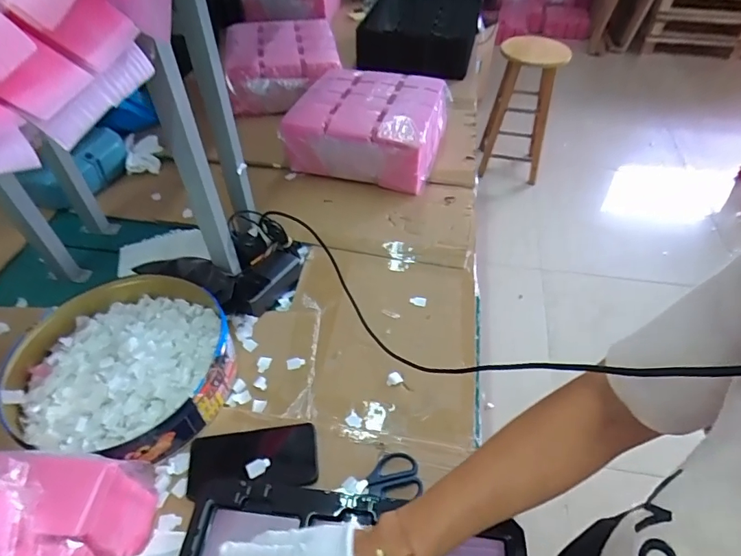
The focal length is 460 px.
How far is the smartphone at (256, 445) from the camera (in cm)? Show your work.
Edge pixels: (188, 471), (316, 452)
True size across the view ≈ 17.5 cm
Size in the image = √((316 − 188)² + (471 − 452)²) = 129 px
Depth = focal length × true size / size in the image = 460 × 17.5 / 129 = 62.4 cm
